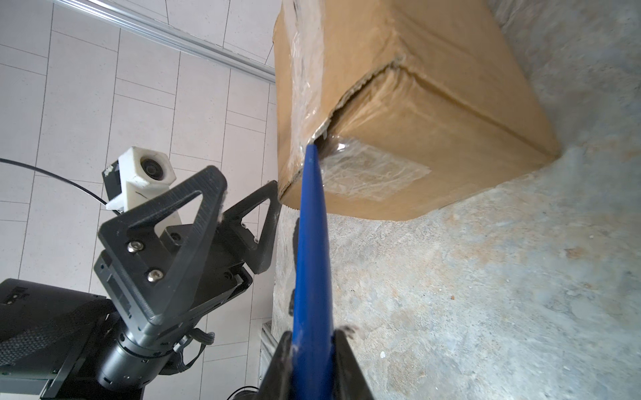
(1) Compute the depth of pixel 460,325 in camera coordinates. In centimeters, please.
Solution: 19.9
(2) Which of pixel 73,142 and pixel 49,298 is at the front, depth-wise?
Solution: pixel 49,298
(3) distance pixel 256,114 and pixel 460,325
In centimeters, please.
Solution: 71.4
